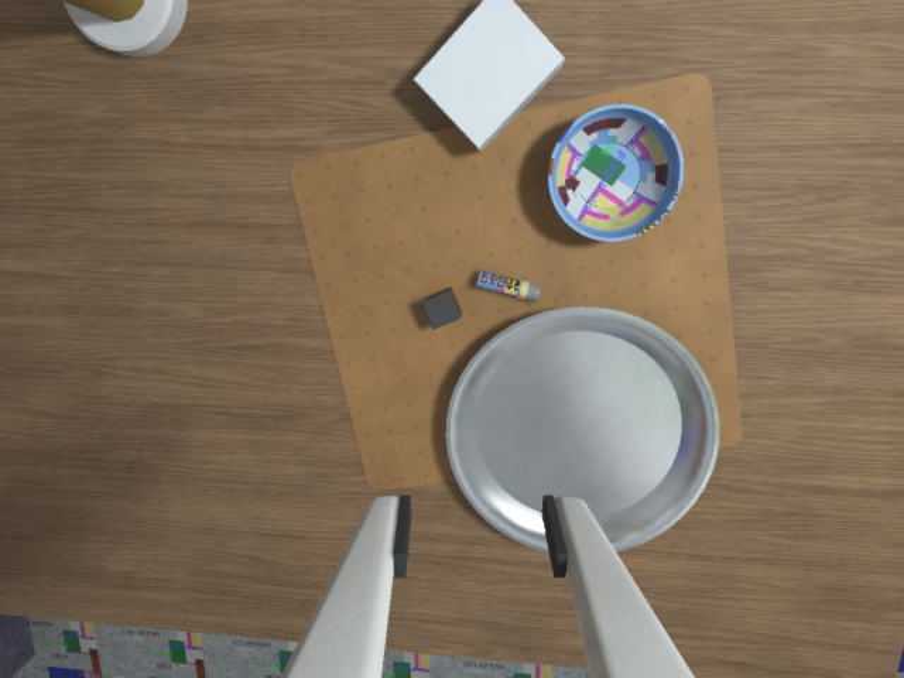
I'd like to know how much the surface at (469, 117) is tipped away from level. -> Around 0 deg.
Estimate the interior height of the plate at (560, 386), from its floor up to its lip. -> Around 1.9 centimetres.
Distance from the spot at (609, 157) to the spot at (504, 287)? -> Around 12.4 centimetres.
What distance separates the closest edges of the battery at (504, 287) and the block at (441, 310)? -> Around 1.9 centimetres.
